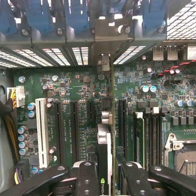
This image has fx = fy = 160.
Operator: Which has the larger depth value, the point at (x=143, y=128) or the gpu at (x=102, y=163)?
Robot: the point at (x=143, y=128)
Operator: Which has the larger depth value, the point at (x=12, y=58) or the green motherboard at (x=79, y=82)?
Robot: the green motherboard at (x=79, y=82)
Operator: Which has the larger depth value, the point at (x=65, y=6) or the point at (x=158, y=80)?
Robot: the point at (x=158, y=80)
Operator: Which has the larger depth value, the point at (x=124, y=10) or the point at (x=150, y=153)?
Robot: the point at (x=150, y=153)
